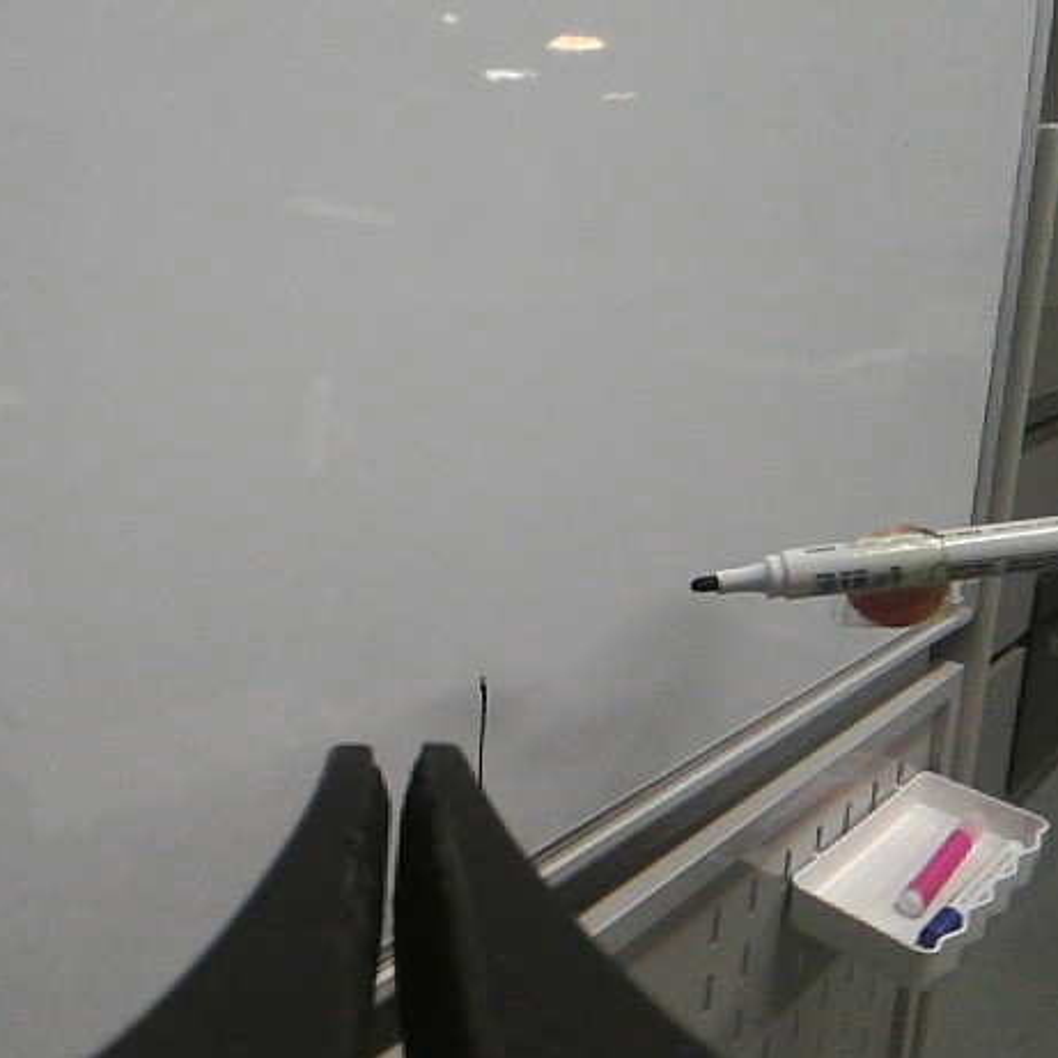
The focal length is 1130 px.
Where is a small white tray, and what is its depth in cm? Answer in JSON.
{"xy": [909, 868], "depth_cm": 67.9}
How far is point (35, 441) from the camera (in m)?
0.284
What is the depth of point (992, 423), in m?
0.735
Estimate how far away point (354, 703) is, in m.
0.371
